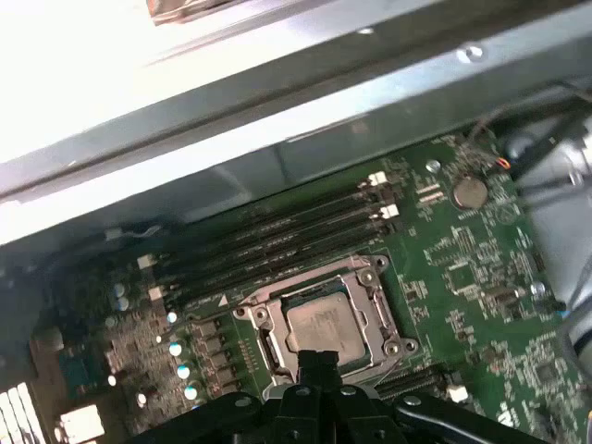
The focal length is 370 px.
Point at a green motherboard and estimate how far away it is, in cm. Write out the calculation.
Position in the image: (202, 312)
Edges: (125, 420), (545, 277)
Apparent span = sqrt((545 - 125)**2 + (420 - 277)**2) = 444 px
True span ~ 28.1 cm
Depth = focal length * true span / apparent span = 370 * 28.1 / 444 = 23.4 cm
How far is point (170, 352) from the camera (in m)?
0.234
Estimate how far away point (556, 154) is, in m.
0.244
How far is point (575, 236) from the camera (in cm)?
24.3
